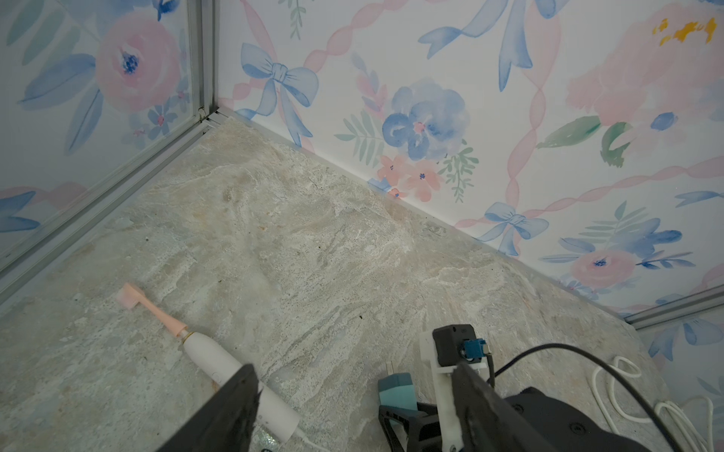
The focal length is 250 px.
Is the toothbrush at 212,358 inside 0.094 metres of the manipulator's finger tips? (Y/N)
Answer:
N
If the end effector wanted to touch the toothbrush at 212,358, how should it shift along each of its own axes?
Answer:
left: 0.147 metres / down: 0.139 metres / forward: 0.113 metres
